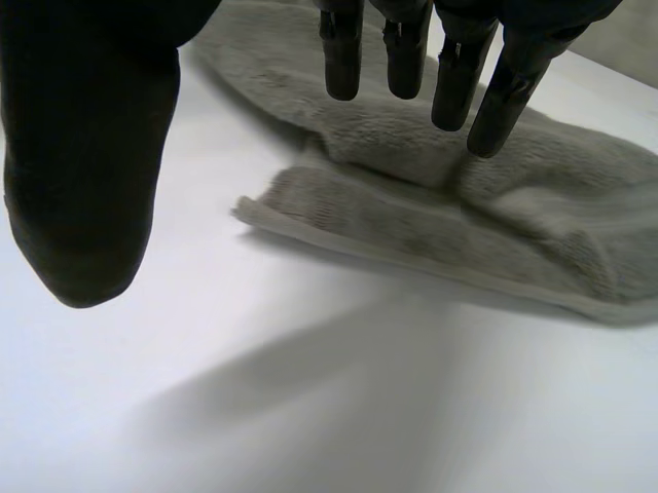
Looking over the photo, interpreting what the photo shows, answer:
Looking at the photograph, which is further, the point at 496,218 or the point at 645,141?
the point at 645,141

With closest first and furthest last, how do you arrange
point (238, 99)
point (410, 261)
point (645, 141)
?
point (410, 261)
point (238, 99)
point (645, 141)

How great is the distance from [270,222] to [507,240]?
5.49 inches

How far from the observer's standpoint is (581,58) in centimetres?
65.4

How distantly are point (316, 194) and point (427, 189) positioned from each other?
0.077 metres

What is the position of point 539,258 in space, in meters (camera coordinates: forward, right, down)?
(0.235, 0.125, 0.009)

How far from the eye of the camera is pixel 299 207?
220 mm

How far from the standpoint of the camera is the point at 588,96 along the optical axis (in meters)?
0.531

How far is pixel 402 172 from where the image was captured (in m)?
0.252

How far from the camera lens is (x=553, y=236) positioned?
23.3 cm

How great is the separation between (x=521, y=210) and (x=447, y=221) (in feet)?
0.147

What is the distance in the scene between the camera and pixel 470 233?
0.237m

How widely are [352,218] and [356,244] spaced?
1.6 cm

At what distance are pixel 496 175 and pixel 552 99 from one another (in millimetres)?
346

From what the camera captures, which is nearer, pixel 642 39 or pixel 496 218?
pixel 496 218

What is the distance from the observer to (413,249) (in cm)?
22.4

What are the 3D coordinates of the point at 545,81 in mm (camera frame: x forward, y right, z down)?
(545, 299, -220)

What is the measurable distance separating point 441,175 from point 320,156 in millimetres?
77

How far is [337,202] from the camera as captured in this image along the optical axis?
22.6 centimetres

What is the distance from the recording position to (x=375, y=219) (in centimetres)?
22.8

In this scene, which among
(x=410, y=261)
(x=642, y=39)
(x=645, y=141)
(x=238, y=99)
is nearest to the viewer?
(x=410, y=261)

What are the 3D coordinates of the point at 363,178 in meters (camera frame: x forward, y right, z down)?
(0.254, 0.024, -0.041)
